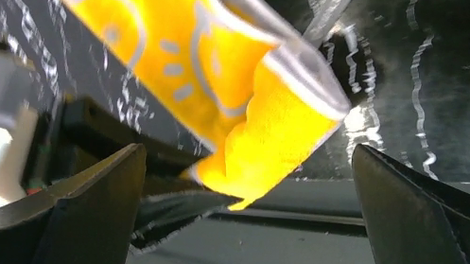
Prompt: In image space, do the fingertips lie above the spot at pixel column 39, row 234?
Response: yes

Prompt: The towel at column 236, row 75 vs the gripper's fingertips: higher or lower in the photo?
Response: higher

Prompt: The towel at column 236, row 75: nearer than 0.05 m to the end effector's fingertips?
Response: no

